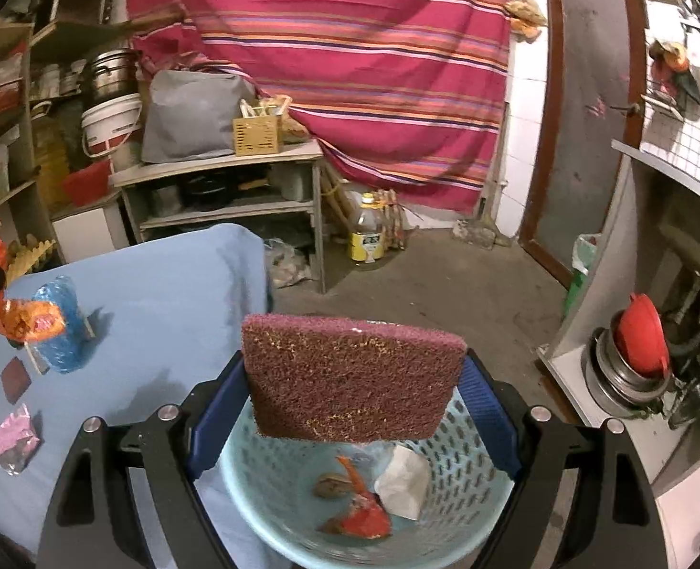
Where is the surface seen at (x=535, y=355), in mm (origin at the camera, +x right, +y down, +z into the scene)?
(673, 262, 902)

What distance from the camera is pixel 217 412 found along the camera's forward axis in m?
0.07

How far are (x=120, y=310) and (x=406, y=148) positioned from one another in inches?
51.88

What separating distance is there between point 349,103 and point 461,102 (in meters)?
0.56

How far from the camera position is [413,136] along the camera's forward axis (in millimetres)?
1251

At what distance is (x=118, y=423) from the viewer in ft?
0.67

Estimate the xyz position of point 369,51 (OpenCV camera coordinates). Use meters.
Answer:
(0.083, -1.004, 0.980)

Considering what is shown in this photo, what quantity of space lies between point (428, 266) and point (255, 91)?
110.4 cm

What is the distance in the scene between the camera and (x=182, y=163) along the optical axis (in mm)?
874

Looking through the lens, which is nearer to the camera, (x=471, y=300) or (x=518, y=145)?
(x=471, y=300)

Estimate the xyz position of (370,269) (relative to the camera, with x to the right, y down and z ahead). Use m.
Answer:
(0.093, -0.067, 1.324)

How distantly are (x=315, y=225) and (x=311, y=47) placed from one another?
785mm

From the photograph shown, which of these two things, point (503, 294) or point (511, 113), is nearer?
point (503, 294)

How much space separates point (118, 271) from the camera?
41.4 cm

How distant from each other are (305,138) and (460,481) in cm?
117.2

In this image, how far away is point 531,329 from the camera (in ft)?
3.30

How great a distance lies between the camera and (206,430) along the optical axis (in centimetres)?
6.7

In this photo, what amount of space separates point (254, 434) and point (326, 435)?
16.1cm

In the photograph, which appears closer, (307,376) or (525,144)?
(307,376)

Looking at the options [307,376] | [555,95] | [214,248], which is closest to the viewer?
[307,376]

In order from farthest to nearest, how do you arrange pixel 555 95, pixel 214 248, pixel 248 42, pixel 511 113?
pixel 511 113 > pixel 555 95 > pixel 248 42 > pixel 214 248

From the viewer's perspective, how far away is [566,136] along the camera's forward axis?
1020mm

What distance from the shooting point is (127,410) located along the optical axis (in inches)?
8.67
